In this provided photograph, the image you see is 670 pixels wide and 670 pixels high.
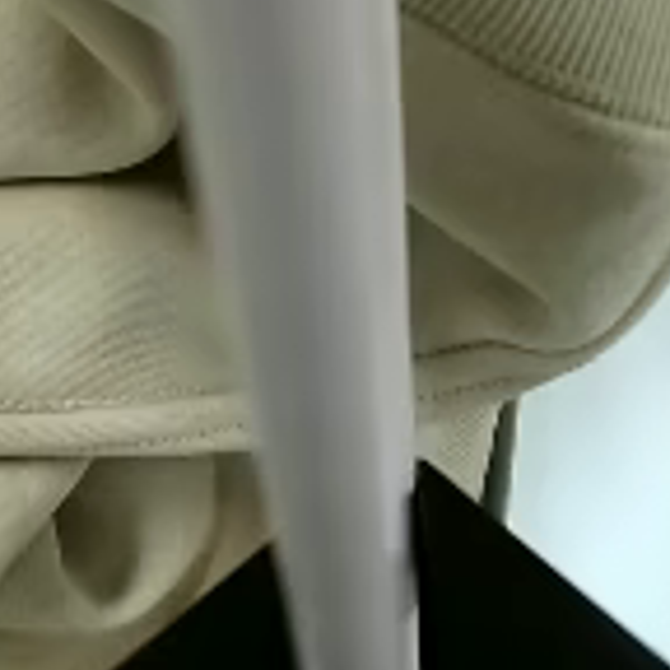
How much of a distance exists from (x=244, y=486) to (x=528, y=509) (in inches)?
3.65

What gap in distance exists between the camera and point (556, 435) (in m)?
0.325

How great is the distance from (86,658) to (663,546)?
0.562 feet

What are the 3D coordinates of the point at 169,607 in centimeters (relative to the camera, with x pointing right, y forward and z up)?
(-3.9, 26.3, -6.4)

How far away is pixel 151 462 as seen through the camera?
25.8 centimetres

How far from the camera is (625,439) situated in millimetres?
332

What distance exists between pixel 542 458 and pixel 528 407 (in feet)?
0.050

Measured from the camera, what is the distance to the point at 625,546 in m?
0.327

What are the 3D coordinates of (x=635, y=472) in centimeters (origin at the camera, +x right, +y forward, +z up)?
(9.0, 33.1, -4.1)

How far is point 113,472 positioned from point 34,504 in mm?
35

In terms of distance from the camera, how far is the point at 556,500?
32.2 centimetres

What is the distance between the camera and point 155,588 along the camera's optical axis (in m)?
0.256

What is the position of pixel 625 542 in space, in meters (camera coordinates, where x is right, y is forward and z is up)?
(0.086, 0.327, -0.061)

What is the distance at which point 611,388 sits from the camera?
1.092 feet

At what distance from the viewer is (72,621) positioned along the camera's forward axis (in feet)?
0.810

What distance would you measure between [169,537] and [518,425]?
0.113 meters

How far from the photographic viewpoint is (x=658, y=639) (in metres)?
0.326
